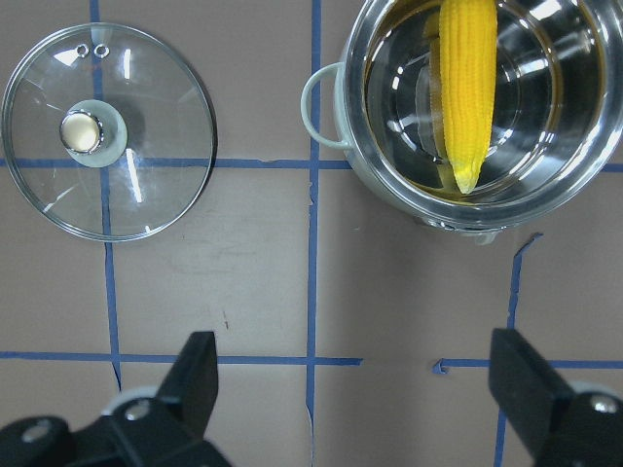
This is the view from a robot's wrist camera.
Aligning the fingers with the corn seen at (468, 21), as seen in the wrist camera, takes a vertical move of 6.6 in up.
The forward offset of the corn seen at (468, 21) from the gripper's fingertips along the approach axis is 11.0 in.
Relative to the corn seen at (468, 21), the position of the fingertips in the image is lower.
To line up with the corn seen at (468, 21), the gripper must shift right.
